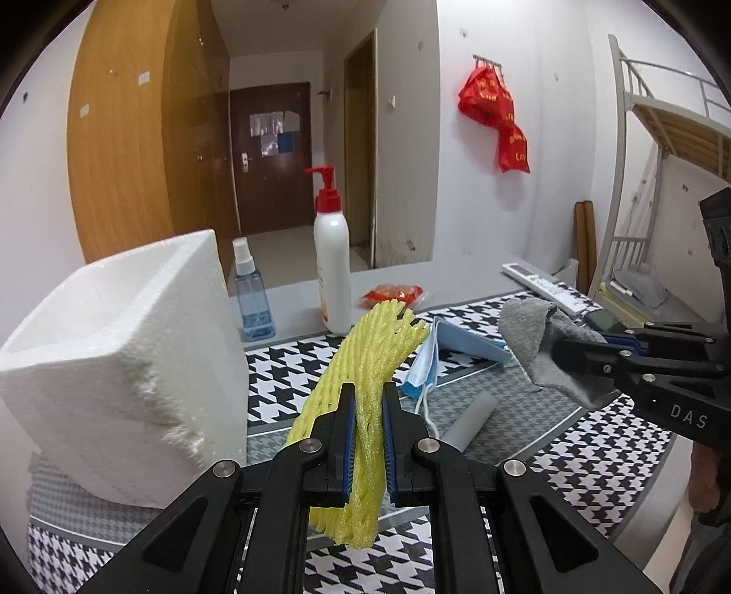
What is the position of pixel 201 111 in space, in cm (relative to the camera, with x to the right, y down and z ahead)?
(-120.0, -148.7, 135.1)

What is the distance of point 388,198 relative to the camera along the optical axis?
1.803 meters

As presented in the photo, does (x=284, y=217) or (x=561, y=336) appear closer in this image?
(x=561, y=336)

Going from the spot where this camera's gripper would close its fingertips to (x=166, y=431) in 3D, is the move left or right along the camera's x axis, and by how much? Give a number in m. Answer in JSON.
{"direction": "left", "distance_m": 0.096}

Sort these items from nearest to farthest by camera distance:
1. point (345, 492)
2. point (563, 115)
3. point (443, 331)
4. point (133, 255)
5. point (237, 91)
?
point (345, 492) → point (133, 255) → point (443, 331) → point (563, 115) → point (237, 91)

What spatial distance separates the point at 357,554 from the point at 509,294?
1.446ft

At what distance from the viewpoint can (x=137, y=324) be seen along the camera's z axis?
0.285 feet

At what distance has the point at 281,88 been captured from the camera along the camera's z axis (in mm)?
2558

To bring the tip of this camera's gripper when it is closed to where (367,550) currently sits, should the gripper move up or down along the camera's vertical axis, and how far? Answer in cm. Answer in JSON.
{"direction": "down", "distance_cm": 12.3}

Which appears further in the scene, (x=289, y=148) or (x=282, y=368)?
(x=289, y=148)

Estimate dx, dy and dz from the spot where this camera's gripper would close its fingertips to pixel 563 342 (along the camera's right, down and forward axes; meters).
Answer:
(0.113, -0.020, 0.003)

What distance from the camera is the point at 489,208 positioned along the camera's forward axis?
4.594 ft

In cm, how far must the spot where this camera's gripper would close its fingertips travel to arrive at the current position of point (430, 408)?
14.3

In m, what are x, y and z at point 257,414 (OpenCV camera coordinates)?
(-0.105, 0.093, 0.244)

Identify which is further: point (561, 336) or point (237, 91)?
point (237, 91)

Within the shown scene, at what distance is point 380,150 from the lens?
1.724 metres

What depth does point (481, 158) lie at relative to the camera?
1.224 m

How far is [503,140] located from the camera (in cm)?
115.5

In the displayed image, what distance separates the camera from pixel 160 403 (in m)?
0.096

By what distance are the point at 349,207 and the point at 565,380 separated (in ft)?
9.274

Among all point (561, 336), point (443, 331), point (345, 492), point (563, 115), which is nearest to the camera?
point (345, 492)

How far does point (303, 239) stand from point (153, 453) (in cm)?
330.3

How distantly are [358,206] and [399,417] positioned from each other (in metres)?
2.849

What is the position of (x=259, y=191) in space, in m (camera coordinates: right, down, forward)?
(-1.408, -1.645, 3.209)

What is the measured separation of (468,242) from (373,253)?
0.952 meters

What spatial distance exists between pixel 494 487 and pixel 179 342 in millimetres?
153

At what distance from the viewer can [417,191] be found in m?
1.431
